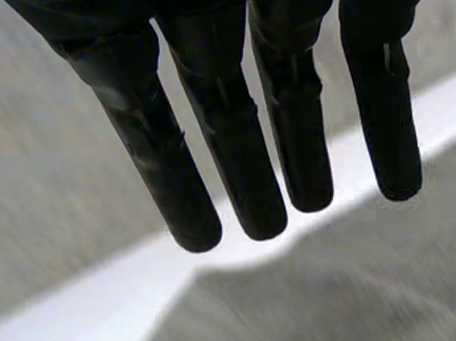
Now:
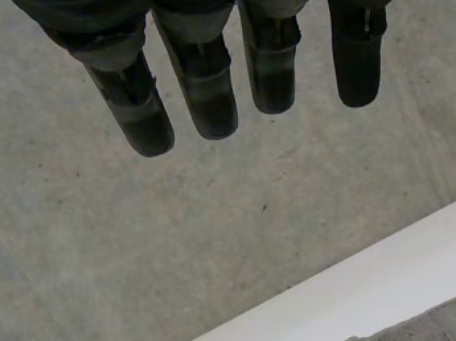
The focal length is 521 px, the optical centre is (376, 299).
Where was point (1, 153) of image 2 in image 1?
out of view
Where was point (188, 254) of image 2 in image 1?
[47, 192]
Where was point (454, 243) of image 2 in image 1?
[344, 181]
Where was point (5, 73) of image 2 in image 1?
out of view
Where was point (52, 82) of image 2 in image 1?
out of view
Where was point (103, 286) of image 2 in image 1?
out of view
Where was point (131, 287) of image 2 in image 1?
out of view
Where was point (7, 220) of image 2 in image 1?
out of view
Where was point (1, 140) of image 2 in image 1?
out of view
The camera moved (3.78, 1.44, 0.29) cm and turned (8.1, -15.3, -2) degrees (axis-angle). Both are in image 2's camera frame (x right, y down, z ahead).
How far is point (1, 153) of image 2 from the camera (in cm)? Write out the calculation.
Match in image 1: out of view, so can't triangulate
Depth ≈ 53.2 cm
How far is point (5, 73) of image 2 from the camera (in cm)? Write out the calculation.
Match in image 1: out of view, so can't triangulate
Depth ≈ 51.7 cm
